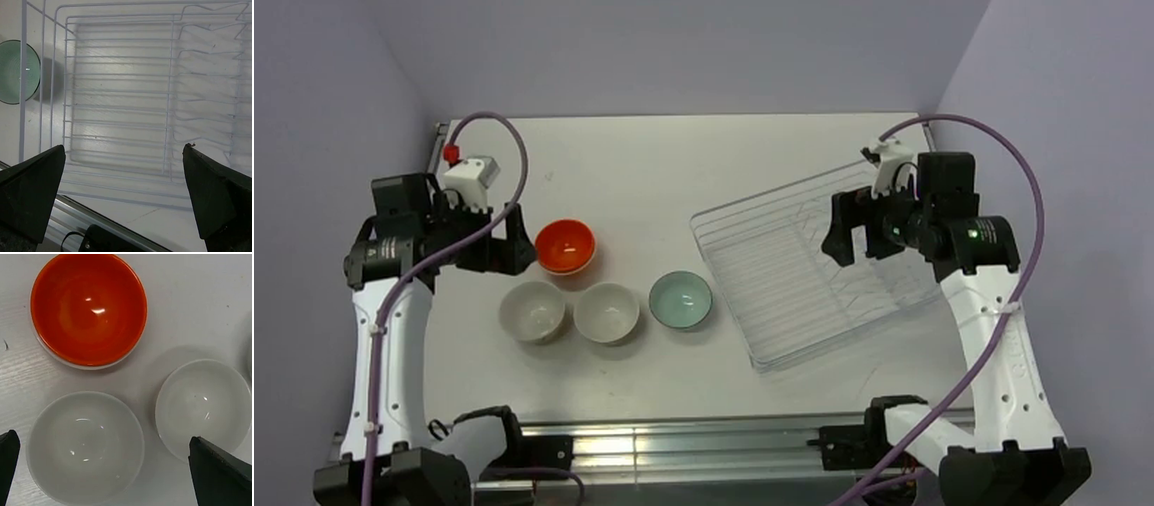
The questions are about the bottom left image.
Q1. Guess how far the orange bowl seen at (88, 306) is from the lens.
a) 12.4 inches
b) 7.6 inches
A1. a)

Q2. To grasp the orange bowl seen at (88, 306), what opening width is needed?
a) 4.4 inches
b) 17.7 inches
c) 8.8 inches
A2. a)

